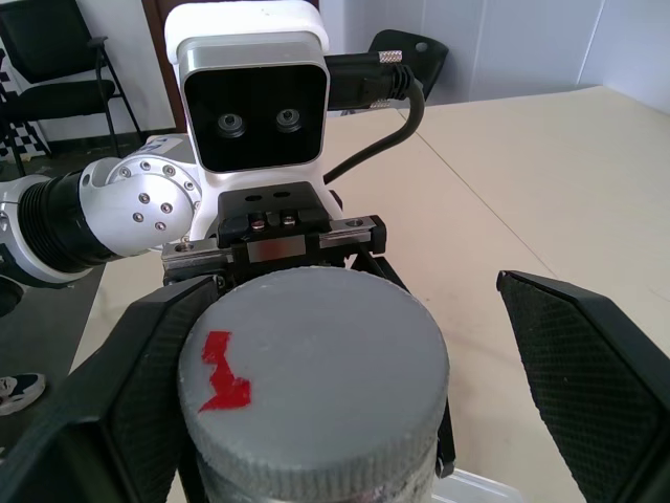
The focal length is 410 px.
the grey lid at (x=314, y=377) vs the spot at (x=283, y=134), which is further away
the spot at (x=283, y=134)
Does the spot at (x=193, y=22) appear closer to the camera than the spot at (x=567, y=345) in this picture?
no
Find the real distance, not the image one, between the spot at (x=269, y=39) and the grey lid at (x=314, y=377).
about 9.6 cm
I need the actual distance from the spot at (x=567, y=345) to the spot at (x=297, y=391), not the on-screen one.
about 4.9 cm
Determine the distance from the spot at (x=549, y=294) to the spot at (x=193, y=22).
about 11.5 cm
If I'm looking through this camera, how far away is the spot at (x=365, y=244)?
about 14.9 cm
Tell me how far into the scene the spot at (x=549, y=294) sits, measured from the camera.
about 8.1 cm
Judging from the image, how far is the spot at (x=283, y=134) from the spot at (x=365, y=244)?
about 4.8 cm
